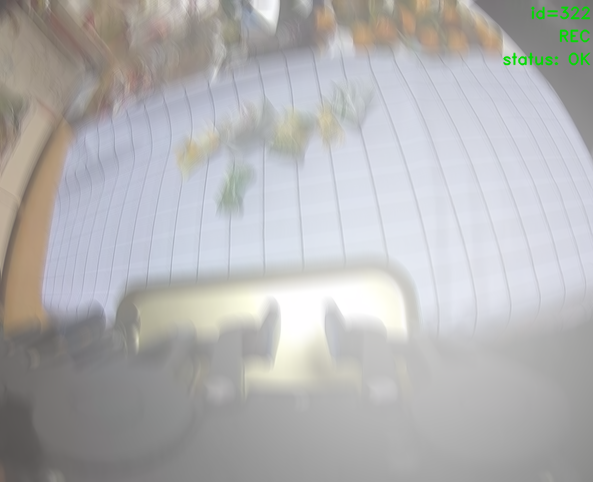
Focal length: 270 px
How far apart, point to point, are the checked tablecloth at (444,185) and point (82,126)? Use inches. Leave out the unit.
28.8

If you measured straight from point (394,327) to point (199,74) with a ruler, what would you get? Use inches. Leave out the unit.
20.1

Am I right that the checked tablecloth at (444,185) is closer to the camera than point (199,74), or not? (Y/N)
Y

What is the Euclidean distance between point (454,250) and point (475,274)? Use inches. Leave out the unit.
1.3

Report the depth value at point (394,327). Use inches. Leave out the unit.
8.9

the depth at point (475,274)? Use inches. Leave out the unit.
9.0

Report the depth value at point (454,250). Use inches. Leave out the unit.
9.5

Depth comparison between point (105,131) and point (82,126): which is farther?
point (82,126)

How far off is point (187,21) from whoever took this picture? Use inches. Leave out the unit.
12.6

